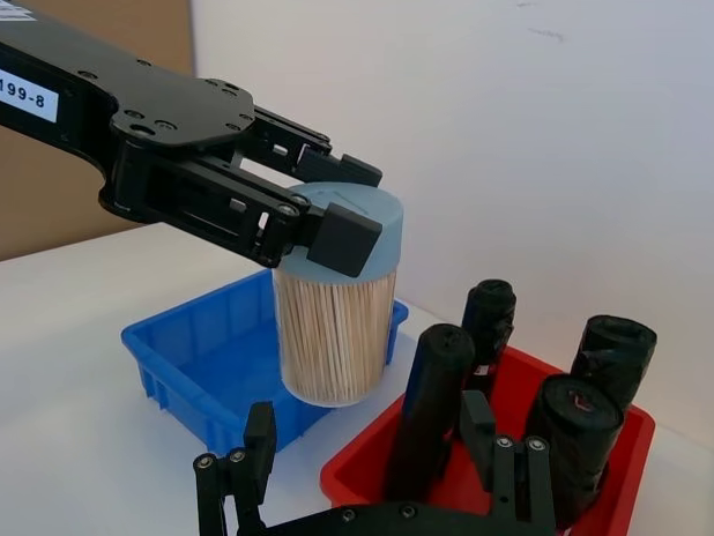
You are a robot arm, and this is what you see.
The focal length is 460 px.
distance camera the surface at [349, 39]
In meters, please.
about 0.576 meters
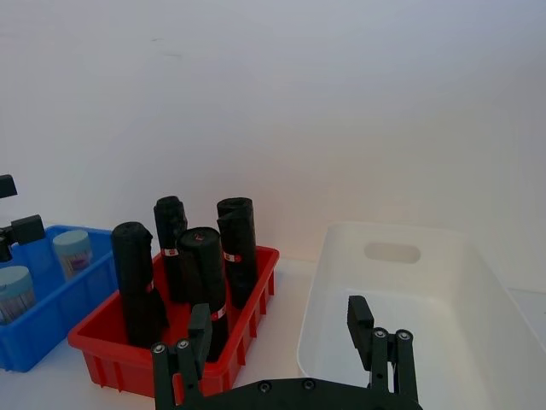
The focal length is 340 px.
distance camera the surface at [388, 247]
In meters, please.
about 0.499 meters
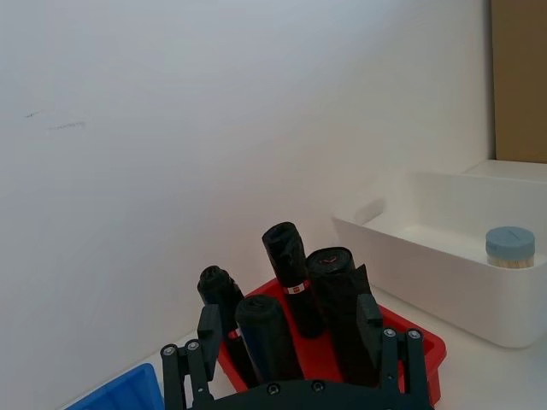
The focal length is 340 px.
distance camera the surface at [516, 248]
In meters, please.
about 0.387 meters
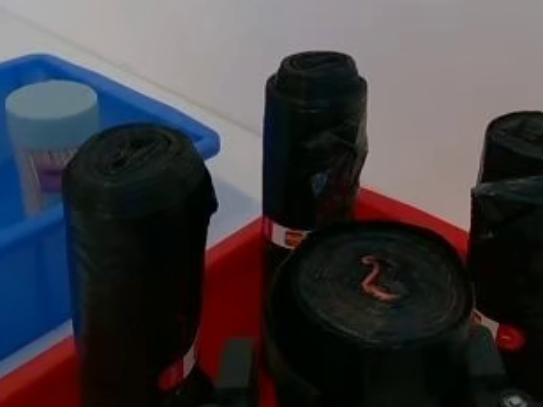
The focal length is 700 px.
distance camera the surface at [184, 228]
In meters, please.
about 0.200 meters
